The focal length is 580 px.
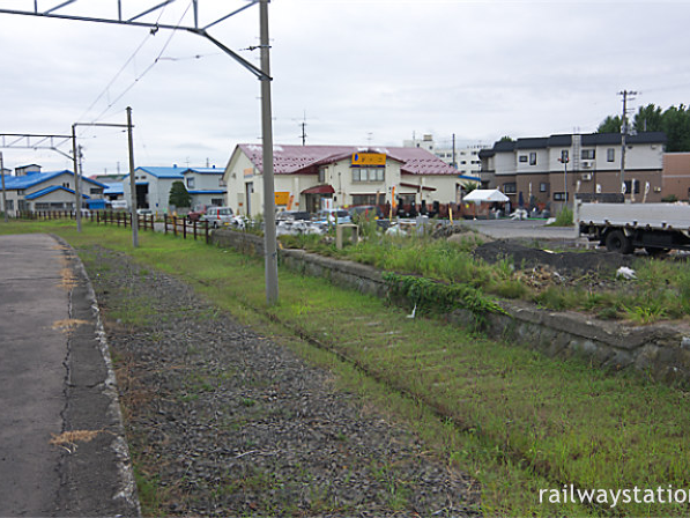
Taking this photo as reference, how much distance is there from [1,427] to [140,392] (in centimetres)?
177

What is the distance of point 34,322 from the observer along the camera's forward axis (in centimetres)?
923

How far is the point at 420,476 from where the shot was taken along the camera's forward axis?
463cm

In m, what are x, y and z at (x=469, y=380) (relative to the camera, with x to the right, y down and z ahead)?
(1.45, 1.41, 6.68)

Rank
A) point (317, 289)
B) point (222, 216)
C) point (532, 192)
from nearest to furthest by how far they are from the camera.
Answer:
point (317, 289) < point (222, 216) < point (532, 192)

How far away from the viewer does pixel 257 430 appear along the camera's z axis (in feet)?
18.1

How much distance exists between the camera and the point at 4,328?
28.5 feet

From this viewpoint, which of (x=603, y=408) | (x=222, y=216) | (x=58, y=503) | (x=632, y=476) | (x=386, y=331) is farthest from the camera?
(x=222, y=216)

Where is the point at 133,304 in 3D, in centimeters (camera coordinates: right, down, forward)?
(-436, 94, 1202)

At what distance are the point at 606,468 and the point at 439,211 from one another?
48041 millimetres

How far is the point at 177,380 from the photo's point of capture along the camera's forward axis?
704 cm

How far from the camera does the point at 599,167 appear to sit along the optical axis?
2223 inches

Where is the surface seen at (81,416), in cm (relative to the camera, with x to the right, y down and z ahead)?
(-235, 141, 521)

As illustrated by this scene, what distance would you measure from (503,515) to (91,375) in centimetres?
460

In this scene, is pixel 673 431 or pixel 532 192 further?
pixel 532 192

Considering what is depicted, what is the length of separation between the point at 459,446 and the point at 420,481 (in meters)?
0.72

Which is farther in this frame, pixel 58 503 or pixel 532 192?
pixel 532 192

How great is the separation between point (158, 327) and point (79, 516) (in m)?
6.45

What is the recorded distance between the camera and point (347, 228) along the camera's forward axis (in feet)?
52.5

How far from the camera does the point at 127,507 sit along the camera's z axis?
3.75 m

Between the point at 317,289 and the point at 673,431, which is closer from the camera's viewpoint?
the point at 673,431

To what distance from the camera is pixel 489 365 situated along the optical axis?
7178mm

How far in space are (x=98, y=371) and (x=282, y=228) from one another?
60.9 ft
